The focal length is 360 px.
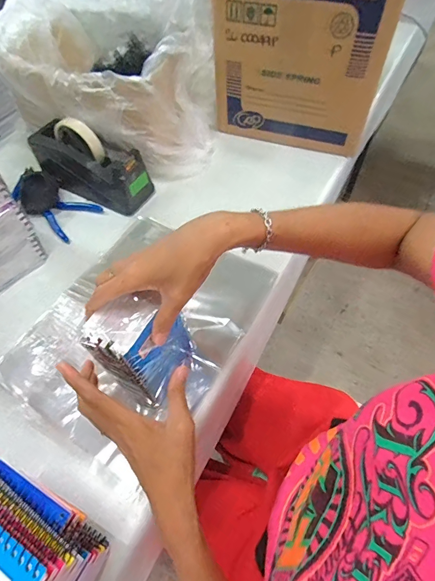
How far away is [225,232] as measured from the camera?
0.32m

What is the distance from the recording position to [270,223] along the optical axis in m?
0.33

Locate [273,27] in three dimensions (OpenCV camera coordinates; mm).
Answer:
(84, -400, 544)

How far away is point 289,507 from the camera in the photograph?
0.39 metres

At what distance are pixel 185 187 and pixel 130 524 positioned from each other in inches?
19.84

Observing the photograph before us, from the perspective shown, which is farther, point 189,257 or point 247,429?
point 247,429

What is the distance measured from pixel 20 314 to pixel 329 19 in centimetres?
61.2

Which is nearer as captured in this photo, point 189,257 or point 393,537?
point 393,537

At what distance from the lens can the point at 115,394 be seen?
450mm

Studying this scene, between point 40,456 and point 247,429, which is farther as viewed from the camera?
point 247,429

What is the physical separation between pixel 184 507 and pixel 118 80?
21.94 inches

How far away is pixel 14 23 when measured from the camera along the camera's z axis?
0.55 meters

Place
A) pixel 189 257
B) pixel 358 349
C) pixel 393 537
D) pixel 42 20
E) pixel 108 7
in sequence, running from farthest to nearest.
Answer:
pixel 358 349, pixel 108 7, pixel 42 20, pixel 189 257, pixel 393 537

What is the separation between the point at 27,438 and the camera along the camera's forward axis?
0.41 meters

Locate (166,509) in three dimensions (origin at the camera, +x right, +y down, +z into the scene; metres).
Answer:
(-0.045, 0.191, 0.321)

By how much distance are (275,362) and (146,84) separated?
989 millimetres

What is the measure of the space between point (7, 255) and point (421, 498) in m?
0.53

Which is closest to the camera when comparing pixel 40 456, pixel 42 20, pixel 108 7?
pixel 40 456

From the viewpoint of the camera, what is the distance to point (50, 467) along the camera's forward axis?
0.40 m

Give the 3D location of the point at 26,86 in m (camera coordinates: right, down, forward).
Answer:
(-0.296, -0.316, 0.553)

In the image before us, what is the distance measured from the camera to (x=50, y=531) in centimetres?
26.8

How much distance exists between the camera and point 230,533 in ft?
1.70

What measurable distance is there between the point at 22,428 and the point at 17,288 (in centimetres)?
21.2
